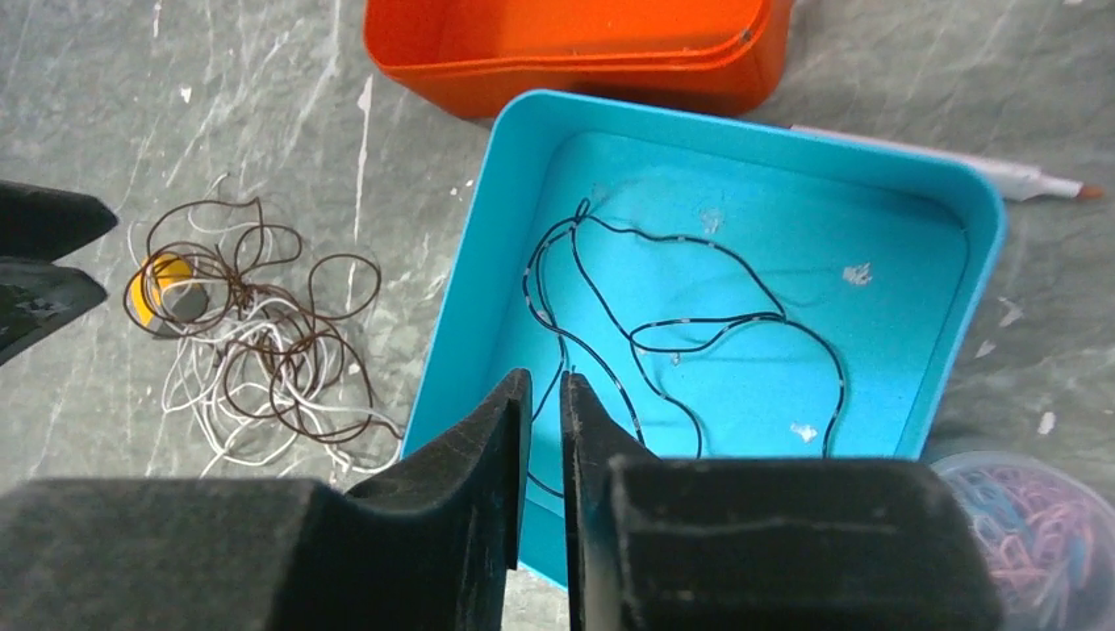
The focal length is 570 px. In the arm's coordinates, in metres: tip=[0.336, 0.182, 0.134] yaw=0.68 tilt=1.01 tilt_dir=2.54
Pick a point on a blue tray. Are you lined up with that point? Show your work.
Blue tray: pixel (865, 226)
Going straight down, the gripper lands at: (666, 373)
Gap right in the image ≈ 0.082 m
Gap up in the image ≈ 0.058 m
Image right, in the arm's axes = (cos(yaw), sin(yaw)) = (cos(0.68), sin(0.68)) = (0.778, 0.629)
Image up, in the arm's axes = (-sin(yaw), cos(yaw)) = (-0.629, 0.778)
Move = gap right * image right + gap up * image up = 0.082 * (0.778, 0.629) + 0.058 * (-0.629, 0.778) = (0.027, 0.097) m
Goal = tip + move = (0.336, 0.182) + (0.027, 0.097) = (0.363, 0.279) m
Length of the move = sqrt(0.027^2 + 0.097^2) = 0.101 m
Lined up (within 0.02 m)? 0.101 >= 0.02, so no
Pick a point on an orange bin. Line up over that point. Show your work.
Orange bin: pixel (617, 40)
Going straight down, the gripper lands at: (666, 373)
Gap right in the image ≈ -0.020 m
Gap up in the image ≈ 0.159 m
Image right, in the arm's axes = (cos(yaw), sin(yaw)) = (cos(0.68), sin(0.68)) = (0.778, 0.629)
Image up, in the arm's axes = (-sin(yaw), cos(yaw)) = (-0.629, 0.778)
Move = gap right * image right + gap up * image up = -0.020 * (0.778, 0.629) + 0.159 * (-0.629, 0.778) = (-0.116, 0.111) m
Goal = tip + move = (0.336, 0.182) + (-0.116, 0.111) = (0.220, 0.293) m
Length of the move = sqrt((-0.116)^2 + 0.111^2) = 0.161 m
Lined up to begin with (within 0.02 m)? 0.161 >= 0.02, so no
